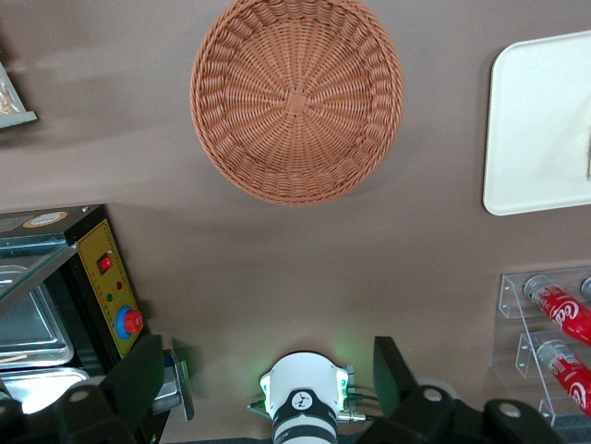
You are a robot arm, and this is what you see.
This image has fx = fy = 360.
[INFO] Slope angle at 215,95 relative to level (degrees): 53
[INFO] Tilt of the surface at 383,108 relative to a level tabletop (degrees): 61
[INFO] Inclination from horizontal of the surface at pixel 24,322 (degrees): 1
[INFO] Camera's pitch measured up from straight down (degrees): 24
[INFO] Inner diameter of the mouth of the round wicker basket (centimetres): 28
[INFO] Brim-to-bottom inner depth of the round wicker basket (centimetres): 5
